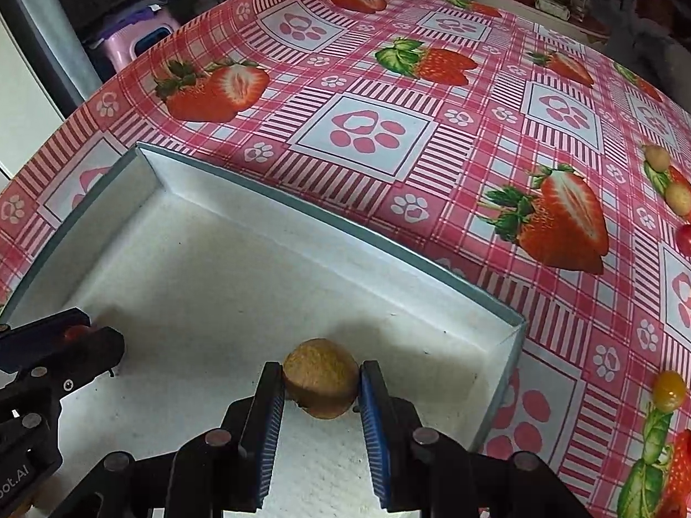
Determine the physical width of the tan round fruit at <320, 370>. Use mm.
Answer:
Probably around 27 mm.
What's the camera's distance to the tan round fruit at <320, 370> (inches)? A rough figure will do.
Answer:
Close to 4 in.
